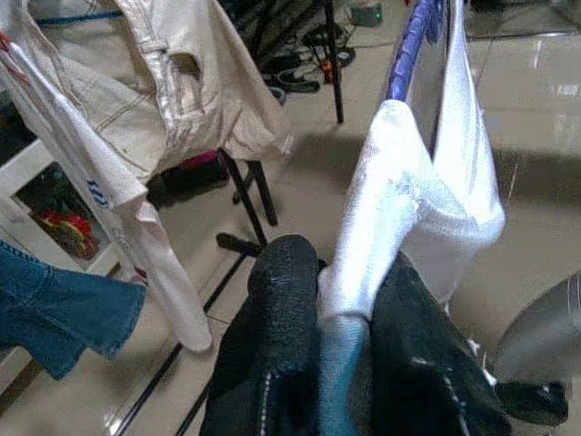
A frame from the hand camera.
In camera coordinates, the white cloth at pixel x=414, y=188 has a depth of 8 centimetres.
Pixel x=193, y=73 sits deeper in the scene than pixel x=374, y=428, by 66 centimetres.
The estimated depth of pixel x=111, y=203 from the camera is 54 centimetres.
